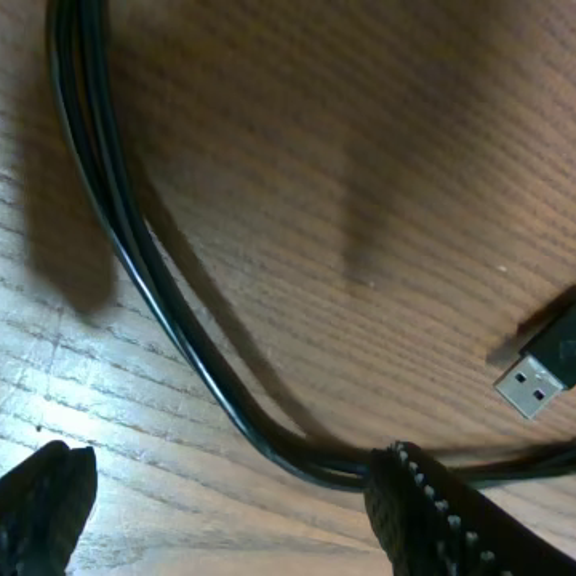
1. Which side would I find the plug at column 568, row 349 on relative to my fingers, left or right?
right
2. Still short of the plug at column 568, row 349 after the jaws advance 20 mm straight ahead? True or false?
true
